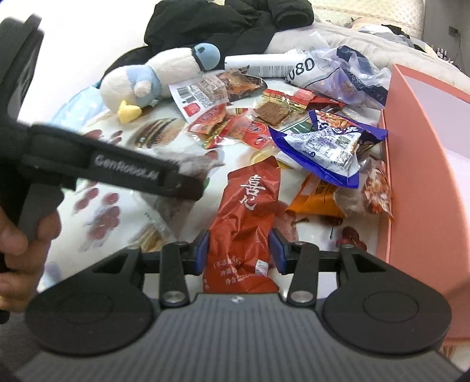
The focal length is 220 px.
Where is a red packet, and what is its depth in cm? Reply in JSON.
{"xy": [238, 255], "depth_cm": 12.6}
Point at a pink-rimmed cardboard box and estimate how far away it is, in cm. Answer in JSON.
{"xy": [420, 145], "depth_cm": 12.1}
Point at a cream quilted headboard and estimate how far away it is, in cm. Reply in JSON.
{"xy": [330, 12], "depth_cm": 122.4}
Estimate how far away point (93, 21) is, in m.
0.898
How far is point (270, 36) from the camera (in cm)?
54.3
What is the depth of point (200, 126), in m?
0.325
